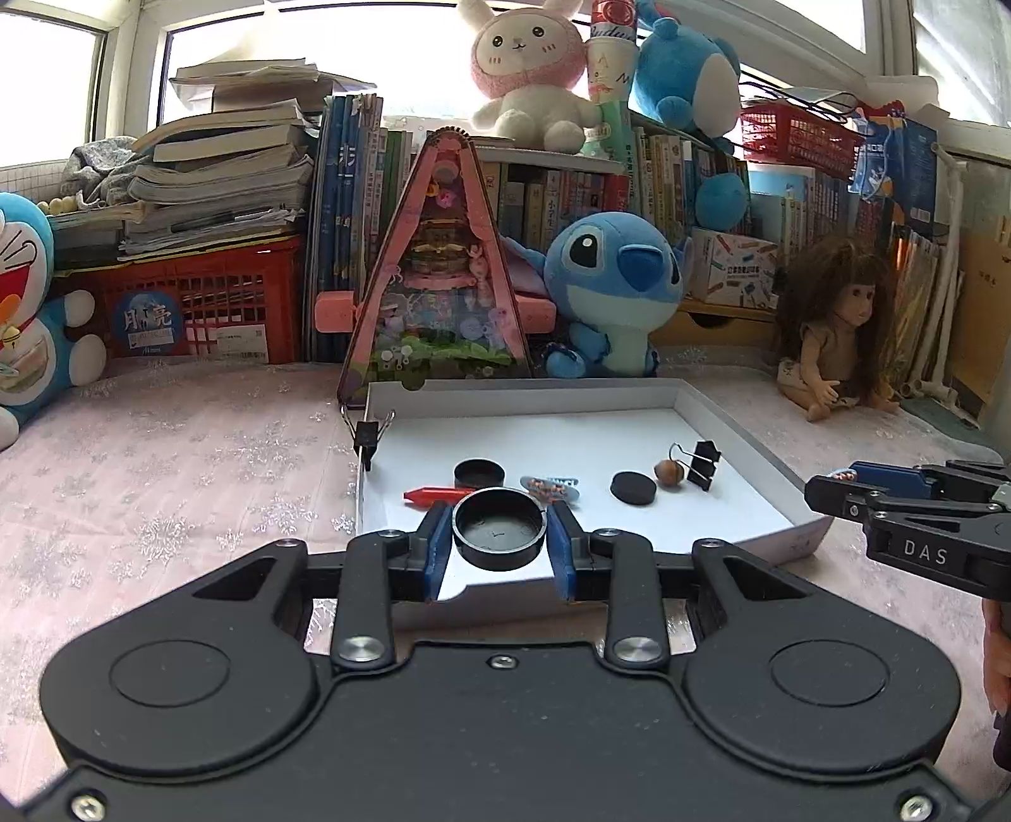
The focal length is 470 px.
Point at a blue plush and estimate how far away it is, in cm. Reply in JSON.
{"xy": [612, 272], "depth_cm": 41.3}
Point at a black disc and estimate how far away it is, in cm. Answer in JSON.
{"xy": [630, 486], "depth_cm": 32.1}
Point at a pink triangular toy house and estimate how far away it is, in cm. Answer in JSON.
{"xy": [436, 315], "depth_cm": 41.4}
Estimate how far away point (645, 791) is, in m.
0.035
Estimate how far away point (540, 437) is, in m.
0.388
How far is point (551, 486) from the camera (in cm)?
30.2
